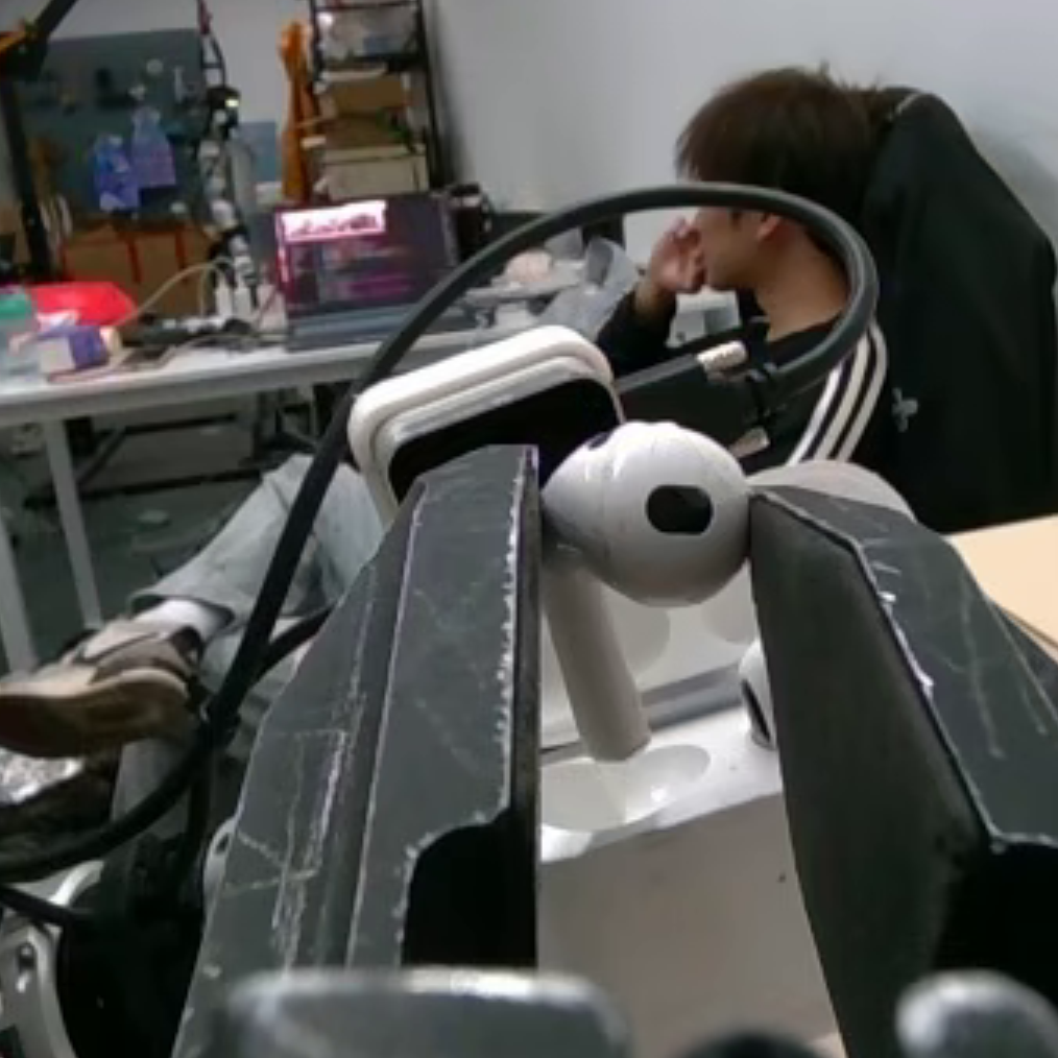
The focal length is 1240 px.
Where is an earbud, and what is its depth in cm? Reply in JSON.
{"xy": [649, 502], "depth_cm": 10.1}
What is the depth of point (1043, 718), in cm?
6.6
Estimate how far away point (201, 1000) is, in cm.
5.3
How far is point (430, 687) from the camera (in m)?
0.065
